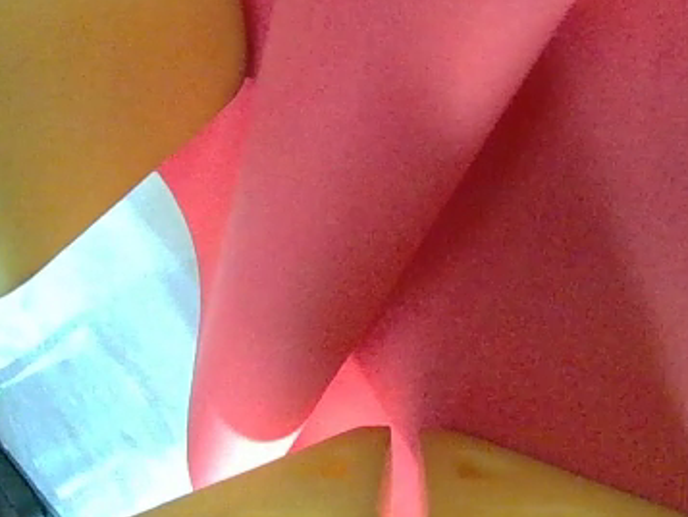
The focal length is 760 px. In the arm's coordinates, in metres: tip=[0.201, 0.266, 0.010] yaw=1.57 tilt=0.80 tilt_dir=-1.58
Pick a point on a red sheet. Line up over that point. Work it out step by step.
Red sheet: at (646, 197)
Going straight down, the gripper lands at: (427, 454)
Error right in the image ≈ 0.024 m
Error up in the image ≈ 0.044 m
Image right, in the arm's axes = (cos(yaw), sin(yaw)) = (cos(1.57), sin(1.57)) = (0.001, 1.000)
Image up, in the arm's axes = (-sin(yaw), cos(yaw)) = (-1.000, 0.001)
Move = error right × image right + error up × image up = 0.024 × (0.001, 1.000) + 0.044 × (-1.000, 0.001) = (-0.044, 0.024) m
New position = tip + move = (0.201, 0.266) + (-0.044, 0.024) = (0.157, 0.290) m
Length of the move = √((-0.044)² + 0.024²) = 0.050 m
Already lined up (within 0.02 m)? 0.050 ≥ 0.02, so no
